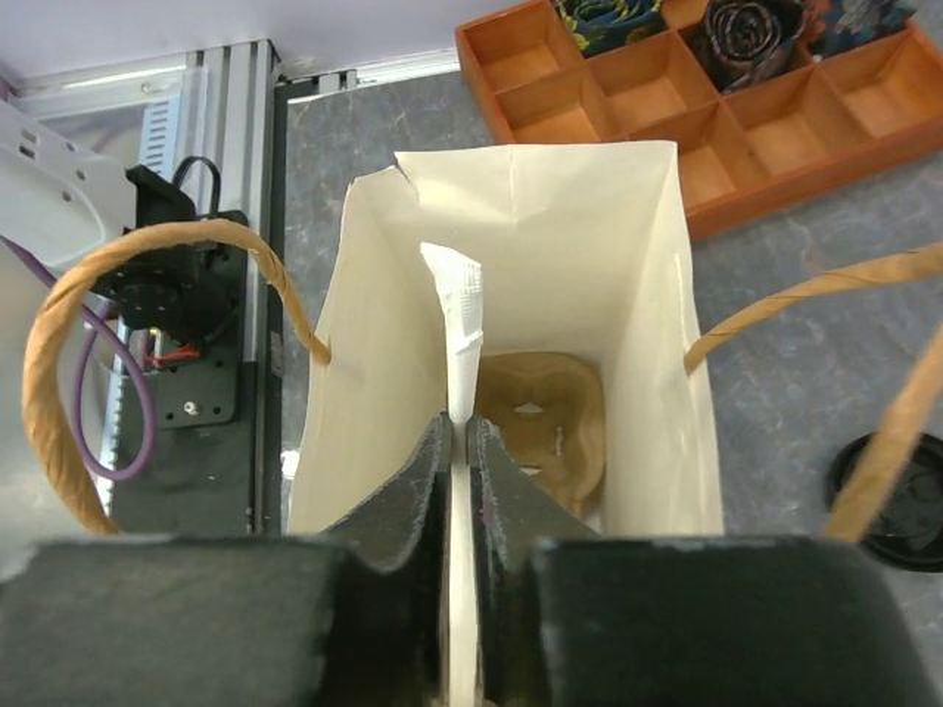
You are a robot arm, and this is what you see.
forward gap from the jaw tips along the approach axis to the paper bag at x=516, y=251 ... 11.0cm
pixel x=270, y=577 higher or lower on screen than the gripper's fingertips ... lower
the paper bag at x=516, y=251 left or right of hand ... right
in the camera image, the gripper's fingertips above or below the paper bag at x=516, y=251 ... below
